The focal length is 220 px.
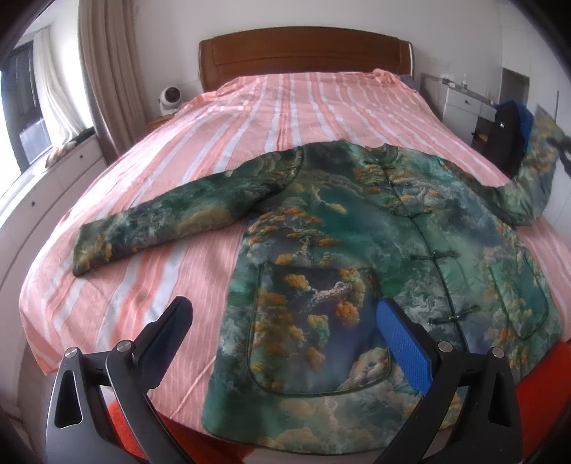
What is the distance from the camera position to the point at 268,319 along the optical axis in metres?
0.207

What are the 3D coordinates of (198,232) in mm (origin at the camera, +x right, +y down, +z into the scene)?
(-140, -10, 333)

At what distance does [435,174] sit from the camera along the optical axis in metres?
0.434

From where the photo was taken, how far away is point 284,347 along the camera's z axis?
0.189 meters

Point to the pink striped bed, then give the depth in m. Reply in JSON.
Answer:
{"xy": [286, 107], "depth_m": 0.982}

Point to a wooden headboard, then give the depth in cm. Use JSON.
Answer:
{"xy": [303, 54], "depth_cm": 134.6}

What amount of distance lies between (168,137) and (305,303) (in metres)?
0.862

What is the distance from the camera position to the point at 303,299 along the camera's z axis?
226mm

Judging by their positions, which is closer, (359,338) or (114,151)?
(359,338)

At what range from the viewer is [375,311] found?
0.214m

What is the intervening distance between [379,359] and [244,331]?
0.135m

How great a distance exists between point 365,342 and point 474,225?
0.318 meters

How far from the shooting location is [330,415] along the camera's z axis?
14.4 centimetres

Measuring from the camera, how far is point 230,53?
53.64 inches

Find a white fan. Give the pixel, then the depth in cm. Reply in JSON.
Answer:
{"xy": [170, 98], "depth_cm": 160.9}

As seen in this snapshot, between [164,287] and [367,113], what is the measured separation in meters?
1.123

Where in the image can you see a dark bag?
(507, 139)

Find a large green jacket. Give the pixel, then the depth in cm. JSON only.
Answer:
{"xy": [357, 257], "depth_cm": 26.6}

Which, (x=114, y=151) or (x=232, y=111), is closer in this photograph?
(x=232, y=111)

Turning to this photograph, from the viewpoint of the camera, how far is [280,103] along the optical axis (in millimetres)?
1054

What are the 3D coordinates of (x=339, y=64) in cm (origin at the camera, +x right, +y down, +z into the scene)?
(44.0, -144.0, 137.3)

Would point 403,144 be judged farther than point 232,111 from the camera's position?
No
